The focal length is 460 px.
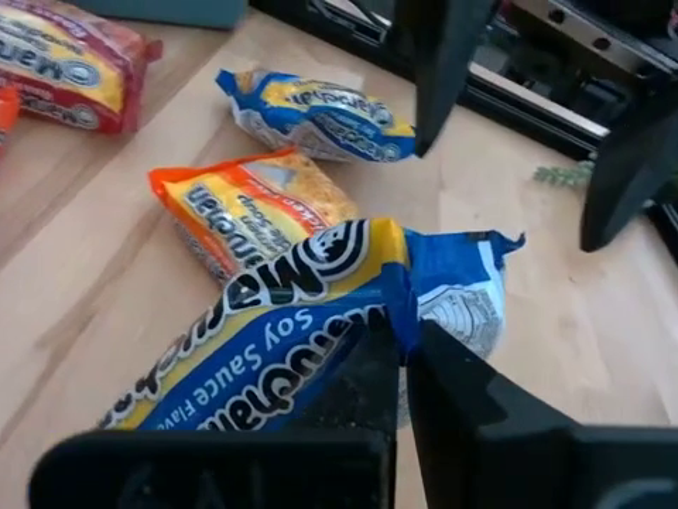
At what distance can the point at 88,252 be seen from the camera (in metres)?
0.238

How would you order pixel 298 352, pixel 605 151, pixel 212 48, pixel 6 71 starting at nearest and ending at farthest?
pixel 298 352 → pixel 605 151 → pixel 6 71 → pixel 212 48

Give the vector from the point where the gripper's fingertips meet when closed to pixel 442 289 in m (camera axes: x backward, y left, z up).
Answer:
(-0.003, -0.013, 0.011)

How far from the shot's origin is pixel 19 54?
268 mm

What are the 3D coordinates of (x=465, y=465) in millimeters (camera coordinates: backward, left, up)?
(-60, -17, -28)

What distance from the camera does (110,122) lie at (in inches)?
11.36

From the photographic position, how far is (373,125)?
1.078 ft

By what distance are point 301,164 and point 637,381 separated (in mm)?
294

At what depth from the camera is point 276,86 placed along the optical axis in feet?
1.015

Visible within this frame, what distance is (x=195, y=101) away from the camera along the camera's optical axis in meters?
0.363

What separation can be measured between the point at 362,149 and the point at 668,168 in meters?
0.211

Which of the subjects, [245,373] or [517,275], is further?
[517,275]

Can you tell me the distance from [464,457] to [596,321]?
362mm

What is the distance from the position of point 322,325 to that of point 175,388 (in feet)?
0.144

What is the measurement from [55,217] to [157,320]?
83mm

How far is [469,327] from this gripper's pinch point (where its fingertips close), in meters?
0.020

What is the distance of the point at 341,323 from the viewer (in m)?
0.105

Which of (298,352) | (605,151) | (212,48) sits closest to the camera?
(298,352)

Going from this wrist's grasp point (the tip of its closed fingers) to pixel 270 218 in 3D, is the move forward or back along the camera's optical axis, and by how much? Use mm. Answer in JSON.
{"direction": "forward", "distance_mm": 152}

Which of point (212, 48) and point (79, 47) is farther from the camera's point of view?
point (212, 48)

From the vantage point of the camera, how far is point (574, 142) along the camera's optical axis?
578mm

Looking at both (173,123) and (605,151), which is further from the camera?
(173,123)

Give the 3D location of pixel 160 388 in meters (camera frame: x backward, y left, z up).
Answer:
(-0.121, 0.047, -0.035)

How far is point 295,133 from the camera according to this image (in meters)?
0.311

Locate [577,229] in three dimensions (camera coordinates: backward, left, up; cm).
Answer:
(-46.1, -24.4, 2.5)

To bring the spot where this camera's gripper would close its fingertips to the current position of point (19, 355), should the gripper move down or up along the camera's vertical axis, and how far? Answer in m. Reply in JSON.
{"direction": "down", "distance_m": 0.023}

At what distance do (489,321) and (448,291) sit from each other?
0.015 m
